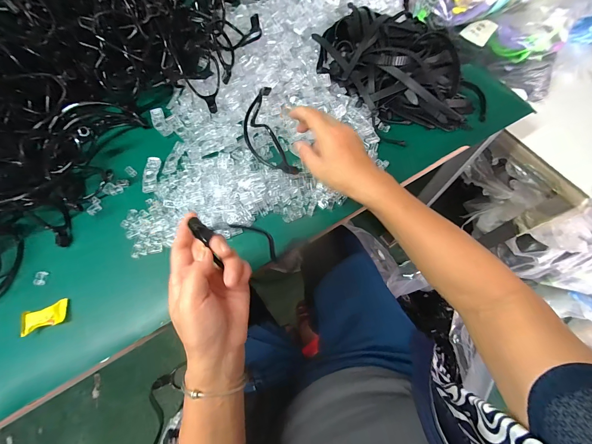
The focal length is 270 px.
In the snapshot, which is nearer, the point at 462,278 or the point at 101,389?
the point at 462,278

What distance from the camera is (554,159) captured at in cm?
51.0

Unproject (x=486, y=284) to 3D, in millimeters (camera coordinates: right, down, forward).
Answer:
(191, 62, 271)

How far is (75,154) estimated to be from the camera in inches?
16.33

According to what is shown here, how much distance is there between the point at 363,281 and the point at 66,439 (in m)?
1.171

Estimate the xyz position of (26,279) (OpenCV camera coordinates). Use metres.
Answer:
(-0.357, 0.076, 0.359)

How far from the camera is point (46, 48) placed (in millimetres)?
417

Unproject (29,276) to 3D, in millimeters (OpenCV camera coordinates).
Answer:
(-355, 73, 360)

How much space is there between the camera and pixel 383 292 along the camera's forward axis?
1.673 feet

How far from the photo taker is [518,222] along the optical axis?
23.94 inches

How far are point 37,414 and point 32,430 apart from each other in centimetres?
4.6

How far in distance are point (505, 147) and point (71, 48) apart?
811mm

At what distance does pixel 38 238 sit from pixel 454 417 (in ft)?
1.863

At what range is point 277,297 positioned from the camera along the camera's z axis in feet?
3.373

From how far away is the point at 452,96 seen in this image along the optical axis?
16.96 inches

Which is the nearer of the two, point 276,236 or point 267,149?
point 276,236

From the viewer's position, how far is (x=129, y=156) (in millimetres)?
450

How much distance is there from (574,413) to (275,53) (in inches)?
22.20

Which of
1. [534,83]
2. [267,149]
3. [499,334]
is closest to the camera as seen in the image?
[499,334]

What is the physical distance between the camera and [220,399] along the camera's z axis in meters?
0.250

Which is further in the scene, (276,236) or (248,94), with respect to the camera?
(248,94)

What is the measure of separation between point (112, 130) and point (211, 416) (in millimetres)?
457

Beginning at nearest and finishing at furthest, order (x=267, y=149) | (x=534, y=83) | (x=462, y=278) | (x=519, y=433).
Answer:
(x=519, y=433) → (x=462, y=278) → (x=267, y=149) → (x=534, y=83)
